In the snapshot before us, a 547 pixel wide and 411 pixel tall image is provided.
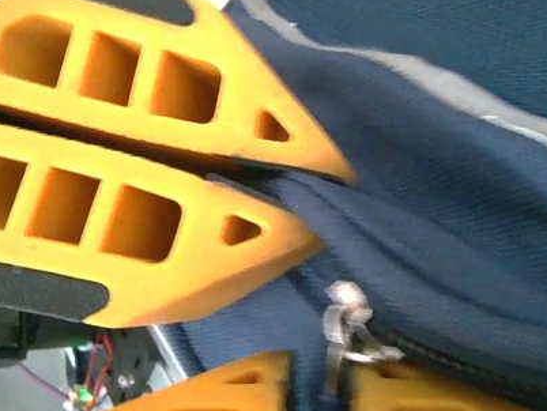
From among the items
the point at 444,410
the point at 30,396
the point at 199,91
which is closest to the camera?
the point at 444,410

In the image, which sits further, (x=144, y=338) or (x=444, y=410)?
(x=144, y=338)

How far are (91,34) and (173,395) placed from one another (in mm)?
55

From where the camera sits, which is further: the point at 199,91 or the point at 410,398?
the point at 199,91

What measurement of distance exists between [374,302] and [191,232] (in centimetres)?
2.9

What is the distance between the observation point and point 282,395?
0.076 metres

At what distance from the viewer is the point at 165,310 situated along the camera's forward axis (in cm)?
8.4

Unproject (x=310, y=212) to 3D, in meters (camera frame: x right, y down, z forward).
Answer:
(0.006, 0.001, 0.080)

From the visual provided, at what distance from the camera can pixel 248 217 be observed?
0.273 ft

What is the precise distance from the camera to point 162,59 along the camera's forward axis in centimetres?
8.6

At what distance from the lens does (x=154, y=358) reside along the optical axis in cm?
43.7

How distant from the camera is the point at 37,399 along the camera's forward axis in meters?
0.622

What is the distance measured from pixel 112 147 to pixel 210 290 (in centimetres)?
2.9

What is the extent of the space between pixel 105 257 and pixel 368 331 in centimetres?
4.0

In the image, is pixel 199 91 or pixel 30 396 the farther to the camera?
pixel 30 396

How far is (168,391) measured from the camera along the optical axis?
7.7 cm

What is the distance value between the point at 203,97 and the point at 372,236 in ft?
0.138

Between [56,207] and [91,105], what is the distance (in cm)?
1.6

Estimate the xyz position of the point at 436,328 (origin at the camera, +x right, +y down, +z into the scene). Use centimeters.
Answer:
(2.1, 1.6, 6.9)

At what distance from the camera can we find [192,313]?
8.9 cm

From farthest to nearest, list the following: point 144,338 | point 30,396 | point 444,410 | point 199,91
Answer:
point 30,396 > point 144,338 > point 199,91 > point 444,410

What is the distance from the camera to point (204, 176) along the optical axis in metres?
0.089

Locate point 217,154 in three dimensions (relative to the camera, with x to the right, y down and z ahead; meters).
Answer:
(-0.009, -0.008, 0.085)
